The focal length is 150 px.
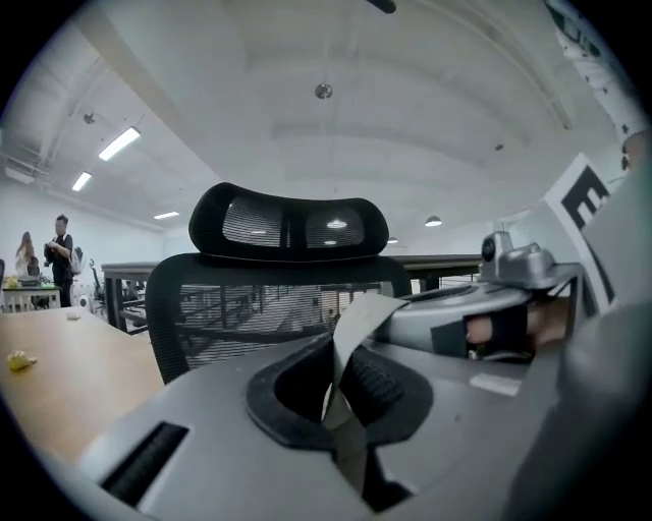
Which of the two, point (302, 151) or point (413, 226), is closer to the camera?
point (302, 151)

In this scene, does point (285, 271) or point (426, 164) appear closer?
point (285, 271)

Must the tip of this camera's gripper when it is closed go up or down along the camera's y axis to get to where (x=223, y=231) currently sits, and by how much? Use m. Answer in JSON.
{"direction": "up", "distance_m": 0.096}

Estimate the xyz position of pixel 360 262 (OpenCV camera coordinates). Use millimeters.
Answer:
(65, 6, 313)

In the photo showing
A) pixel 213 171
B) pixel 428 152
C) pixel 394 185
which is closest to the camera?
pixel 213 171

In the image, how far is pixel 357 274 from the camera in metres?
0.306

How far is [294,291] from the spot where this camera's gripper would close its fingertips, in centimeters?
16.0

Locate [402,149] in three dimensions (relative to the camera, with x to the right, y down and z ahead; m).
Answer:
(1.600, -2.382, 2.719)

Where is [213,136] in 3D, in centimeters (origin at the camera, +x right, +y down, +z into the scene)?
(-123.5, -131.4, 115.4)

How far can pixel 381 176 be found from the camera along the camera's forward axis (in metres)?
3.627

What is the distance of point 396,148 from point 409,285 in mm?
3612

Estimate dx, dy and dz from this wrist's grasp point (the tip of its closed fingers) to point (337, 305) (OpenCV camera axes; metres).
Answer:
(0.009, 0.034, 0.168)

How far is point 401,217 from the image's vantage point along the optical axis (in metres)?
5.750

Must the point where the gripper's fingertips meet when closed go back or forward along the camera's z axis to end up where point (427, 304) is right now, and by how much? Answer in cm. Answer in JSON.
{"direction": "back", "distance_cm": 3.7}

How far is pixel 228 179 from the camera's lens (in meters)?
1.702

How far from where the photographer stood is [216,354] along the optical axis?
18.0 cm

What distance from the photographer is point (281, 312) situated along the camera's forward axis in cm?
24.0

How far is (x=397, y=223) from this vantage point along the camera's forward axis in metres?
5.821

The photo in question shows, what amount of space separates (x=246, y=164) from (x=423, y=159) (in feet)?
12.157

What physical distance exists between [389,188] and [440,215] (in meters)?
2.411

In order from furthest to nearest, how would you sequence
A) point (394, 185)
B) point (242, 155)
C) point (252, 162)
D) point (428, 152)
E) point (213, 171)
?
point (394, 185)
point (428, 152)
point (252, 162)
point (242, 155)
point (213, 171)

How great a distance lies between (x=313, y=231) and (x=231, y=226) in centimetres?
15.1

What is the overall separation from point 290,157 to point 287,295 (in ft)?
12.017

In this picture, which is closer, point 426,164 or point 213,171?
point 213,171

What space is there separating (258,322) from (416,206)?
6.009m

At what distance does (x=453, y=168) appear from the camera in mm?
2981

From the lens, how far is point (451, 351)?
0.049 meters
